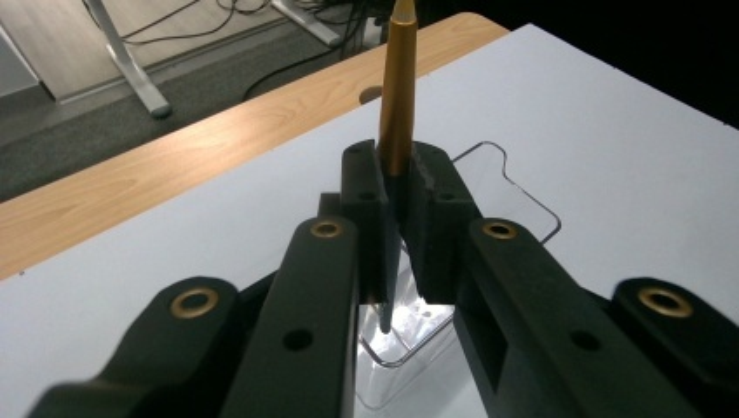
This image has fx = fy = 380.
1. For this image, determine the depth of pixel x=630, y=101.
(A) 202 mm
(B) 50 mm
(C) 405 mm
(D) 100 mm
C
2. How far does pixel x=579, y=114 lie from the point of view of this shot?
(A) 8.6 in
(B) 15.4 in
B
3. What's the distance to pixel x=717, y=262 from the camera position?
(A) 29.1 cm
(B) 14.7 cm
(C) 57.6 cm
A
